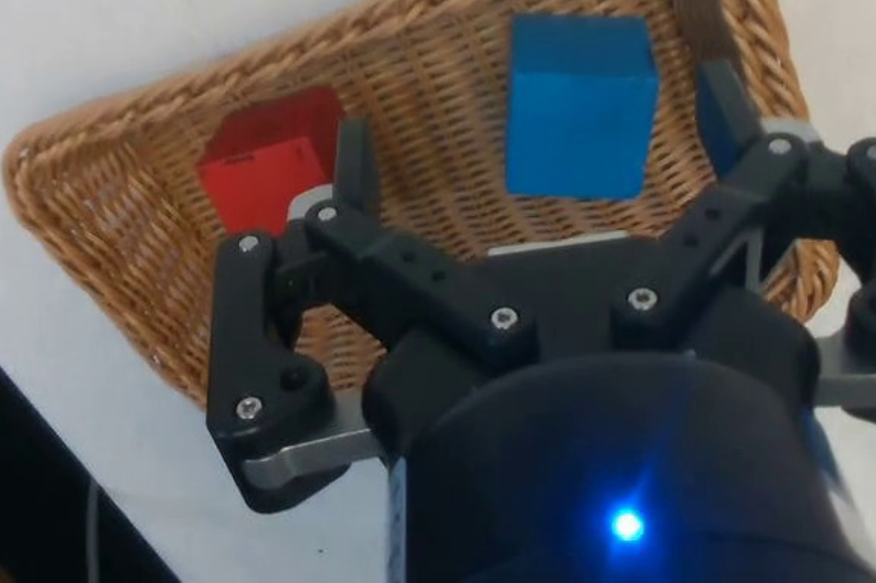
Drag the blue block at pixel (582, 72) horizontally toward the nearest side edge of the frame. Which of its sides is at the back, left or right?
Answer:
left
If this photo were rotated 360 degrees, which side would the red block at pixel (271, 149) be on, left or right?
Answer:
left
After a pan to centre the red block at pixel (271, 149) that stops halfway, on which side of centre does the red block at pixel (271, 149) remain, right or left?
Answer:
left
